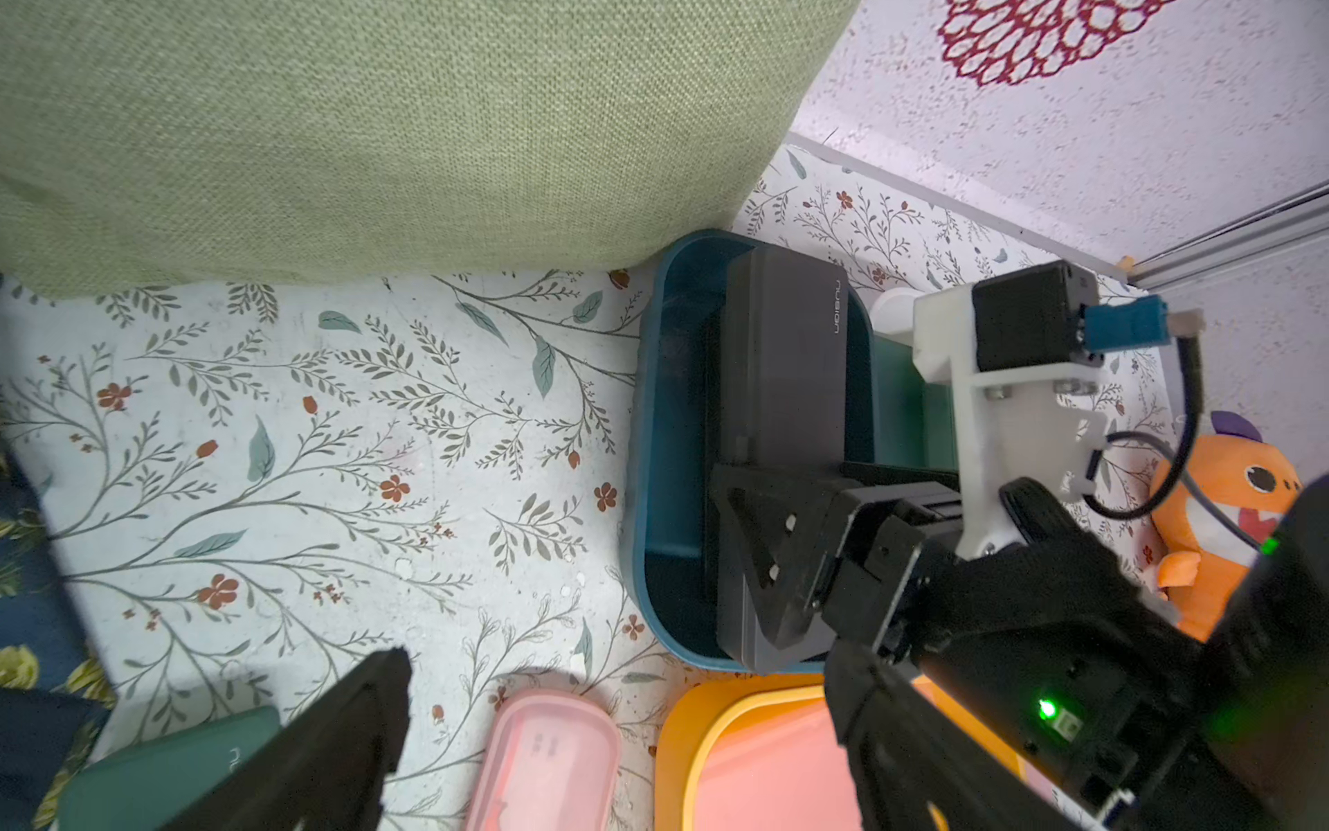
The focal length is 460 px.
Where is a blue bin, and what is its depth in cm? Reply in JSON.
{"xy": [666, 445], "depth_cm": 32.3}
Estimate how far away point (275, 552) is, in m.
0.242
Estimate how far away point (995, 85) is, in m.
0.411
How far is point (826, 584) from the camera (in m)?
0.160
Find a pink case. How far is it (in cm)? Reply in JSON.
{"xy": [556, 742], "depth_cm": 25.6}
